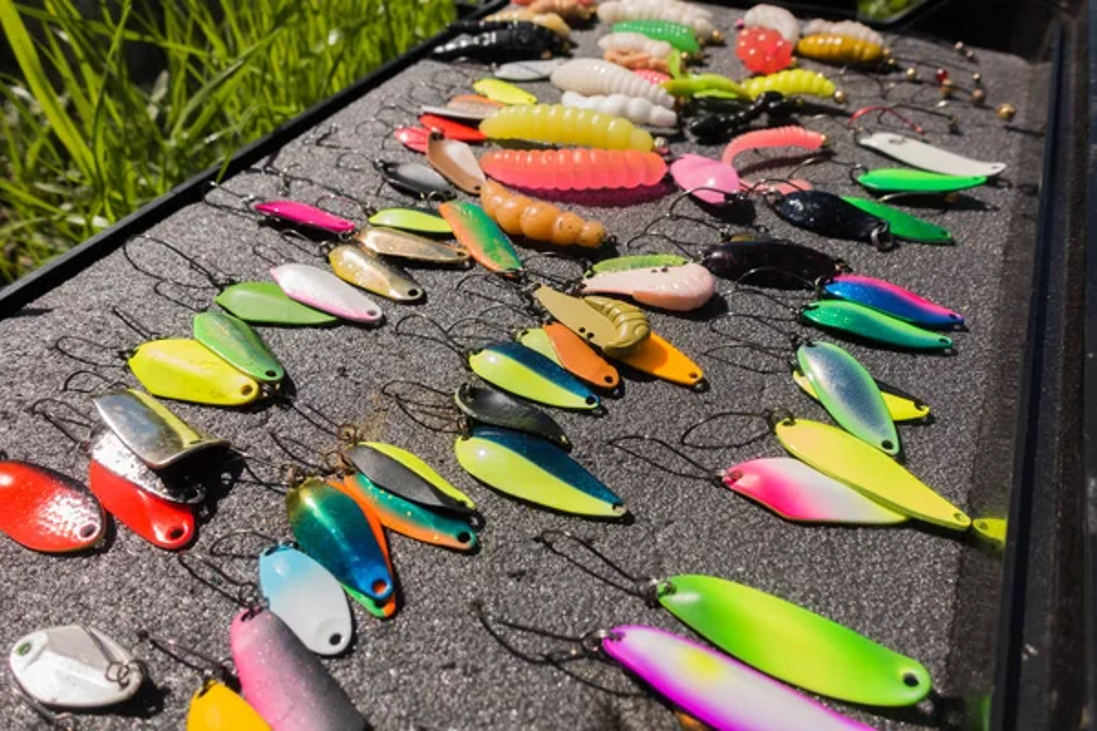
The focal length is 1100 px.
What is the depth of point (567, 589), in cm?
15.4
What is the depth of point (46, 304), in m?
0.196
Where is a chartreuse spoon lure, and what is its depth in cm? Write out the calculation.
Position in the image: (777, 633)
Edges: (540, 538), (924, 695)
Size in the image = sqrt((924 - 540)^2 + (695 - 538)^2) = 415 px
True size: about 5.5 cm
Depth = focal length * true size / size in the image = 1100 * 5.5 / 415 = 14.6 cm
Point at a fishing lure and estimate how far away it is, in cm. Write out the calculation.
Position in the image: (575, 169)
Edges: (481, 165), (666, 170)
Size in the image = sqrt((666 - 481)^2 + (170 - 165)^2) = 185 px
True size: about 3.9 cm
Depth = focal length * true size / size in the image = 1100 * 3.9 / 185 = 23.2 cm
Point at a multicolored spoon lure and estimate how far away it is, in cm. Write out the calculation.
Position in the image: (867, 472)
Edges: (777, 423), (969, 527)
Size in the image = sqrt((969 - 777)^2 + (527 - 423)^2) = 218 px
True size: about 3.3 cm
Depth = focal length * true size / size in the image = 1100 * 3.3 / 218 = 16.7 cm
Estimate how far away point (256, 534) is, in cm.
15.9
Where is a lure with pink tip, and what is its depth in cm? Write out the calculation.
Position in the image: (805, 494)
Edges: (726, 470), (904, 521)
Size in the image = sqrt((904 - 726)^2 + (521 - 470)^2) = 185 px
True size: about 2.8 cm
Depth = focal length * true size / size in the image = 1100 * 2.8 / 185 = 16.6 cm
